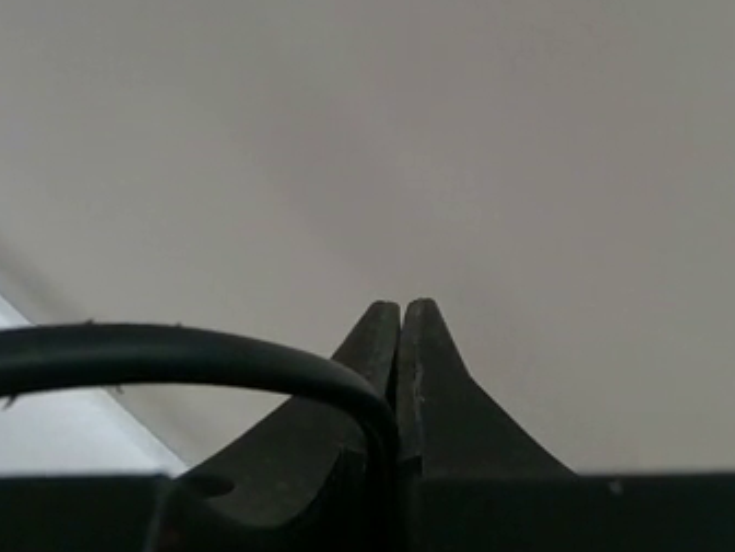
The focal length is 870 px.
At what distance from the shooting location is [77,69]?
51.7 cm

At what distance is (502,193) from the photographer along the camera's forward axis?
503mm

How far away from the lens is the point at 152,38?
0.494m

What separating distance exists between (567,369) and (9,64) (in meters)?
0.396

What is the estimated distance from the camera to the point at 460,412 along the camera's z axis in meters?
0.094

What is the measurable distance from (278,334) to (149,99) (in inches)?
7.13

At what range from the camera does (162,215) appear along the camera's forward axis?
1.859ft

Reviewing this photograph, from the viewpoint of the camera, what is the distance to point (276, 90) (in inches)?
19.54

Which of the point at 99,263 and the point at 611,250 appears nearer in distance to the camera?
the point at 611,250

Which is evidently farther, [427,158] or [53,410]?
[53,410]

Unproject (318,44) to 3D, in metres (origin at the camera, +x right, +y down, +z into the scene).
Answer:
(-0.027, -0.128, 0.473)

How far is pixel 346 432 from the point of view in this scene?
0.299 feet

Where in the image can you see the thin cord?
[60, 345]

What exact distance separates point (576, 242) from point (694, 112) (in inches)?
4.12

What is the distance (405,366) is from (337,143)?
406 millimetres

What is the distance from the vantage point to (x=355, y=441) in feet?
0.293

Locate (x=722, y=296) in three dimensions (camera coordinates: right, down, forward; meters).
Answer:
(0.216, 0.013, 0.511)

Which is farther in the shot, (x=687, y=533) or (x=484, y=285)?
(x=484, y=285)
